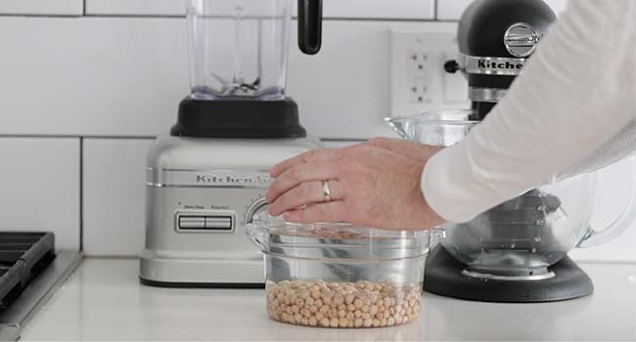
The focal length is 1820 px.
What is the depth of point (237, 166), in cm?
227.9
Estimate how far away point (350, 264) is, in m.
2.102
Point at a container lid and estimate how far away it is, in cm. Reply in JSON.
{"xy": [338, 239], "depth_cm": 210.2}
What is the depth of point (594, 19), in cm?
167.7
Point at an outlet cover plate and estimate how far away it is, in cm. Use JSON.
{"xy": [425, 72], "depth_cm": 250.4}
